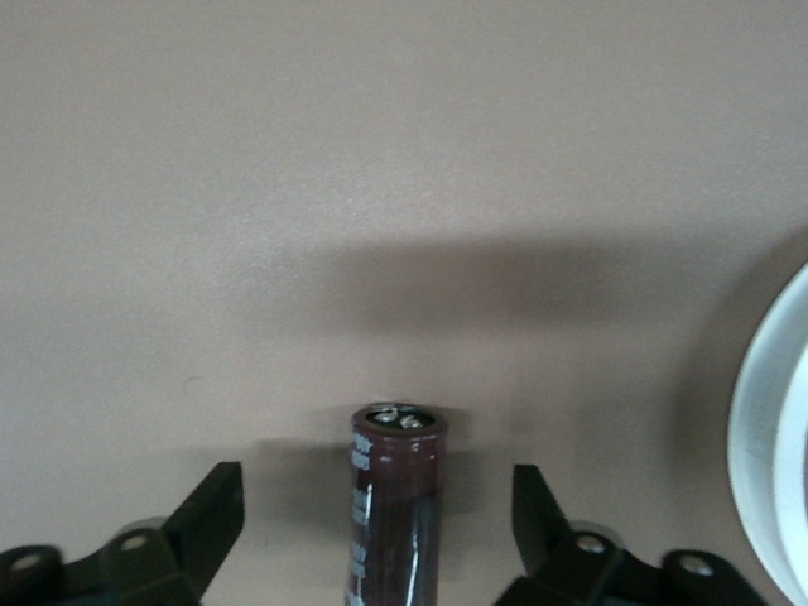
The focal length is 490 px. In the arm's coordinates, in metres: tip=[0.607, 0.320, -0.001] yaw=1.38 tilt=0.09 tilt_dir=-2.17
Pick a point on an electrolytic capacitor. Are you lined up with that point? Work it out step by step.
Electrolytic capacitor: at (394, 506)
Going straight down, the gripper lands at: (377, 493)
Gap right in the image ~ 0.007 m
Gap up in the image ~ 0.003 m
Image right, in the arm's axes = (cos(yaw), sin(yaw)) = (cos(1.38), sin(1.38)) = (0.190, 0.982)
Image up, in the arm's axes = (-sin(yaw), cos(yaw)) = (-0.982, 0.190)
Move = gap right * image right + gap up * image up = 0.007 * (0.190, 0.982) + 0.003 * (-0.982, 0.190) = (-0.002, 0.007) m
Goal = tip + move = (0.607, 0.320) + (-0.002, 0.007) = (0.605, 0.327) m
Distance to move = sqrt((-0.002)**2 + 0.007**2) = 0.007 m
Lined up (within 0.02 m)? 0.007 < 0.02, so yes
